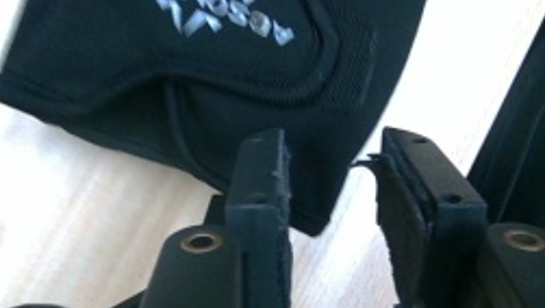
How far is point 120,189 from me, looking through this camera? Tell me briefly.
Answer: The estimated depth of point 120,189 from the camera is 14.2 cm.
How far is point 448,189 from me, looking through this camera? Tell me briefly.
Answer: The estimated depth of point 448,189 from the camera is 8.2 cm.
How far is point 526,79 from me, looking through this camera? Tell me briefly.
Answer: The estimated depth of point 526,79 from the camera is 17.2 cm.
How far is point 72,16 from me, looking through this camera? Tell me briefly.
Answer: The estimated depth of point 72,16 from the camera is 12.4 cm.
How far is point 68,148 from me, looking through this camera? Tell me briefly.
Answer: The estimated depth of point 68,148 from the camera is 13.9 cm.
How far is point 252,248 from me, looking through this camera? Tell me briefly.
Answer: The estimated depth of point 252,248 from the camera is 8.1 cm.
